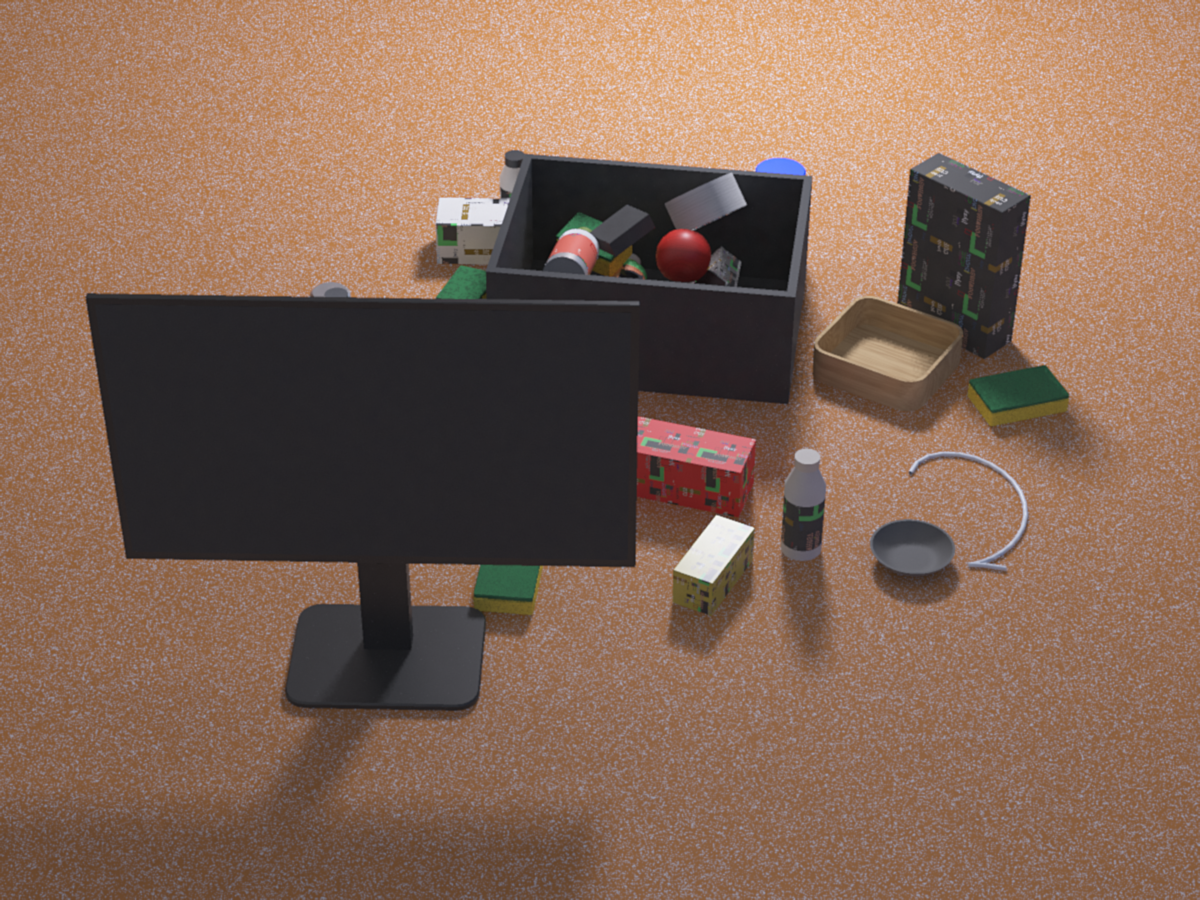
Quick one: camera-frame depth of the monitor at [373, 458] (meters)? 2.55 m.
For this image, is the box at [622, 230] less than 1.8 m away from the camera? Nope.
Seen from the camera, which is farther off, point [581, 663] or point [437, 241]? Point [437, 241].
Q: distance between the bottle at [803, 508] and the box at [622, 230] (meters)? 0.55 m.
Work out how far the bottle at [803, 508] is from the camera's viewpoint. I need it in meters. 2.83 m.
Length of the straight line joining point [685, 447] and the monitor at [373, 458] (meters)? 0.52 m.
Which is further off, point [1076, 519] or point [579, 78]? Point [579, 78].
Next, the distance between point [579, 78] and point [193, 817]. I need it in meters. 1.67 m.
